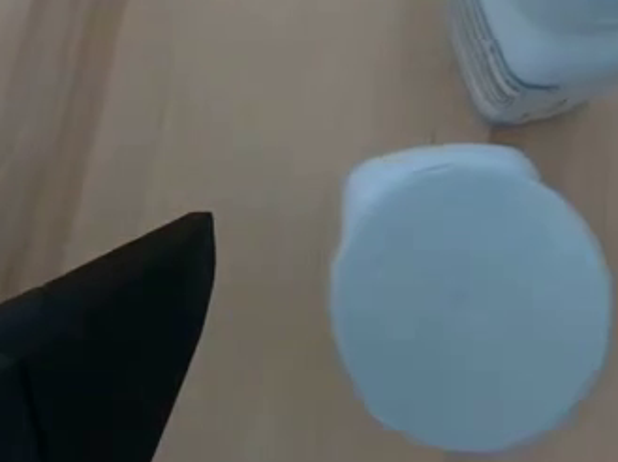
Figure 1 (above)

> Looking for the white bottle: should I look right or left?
Right.
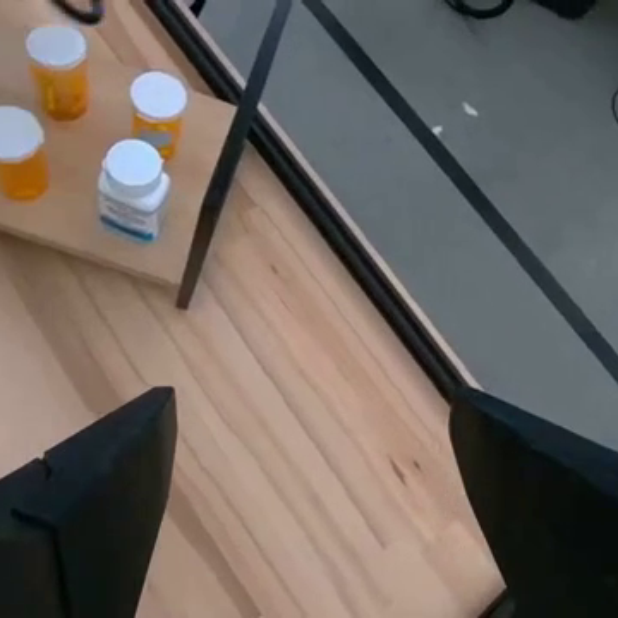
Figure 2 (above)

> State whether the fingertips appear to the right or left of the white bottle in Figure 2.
Right.
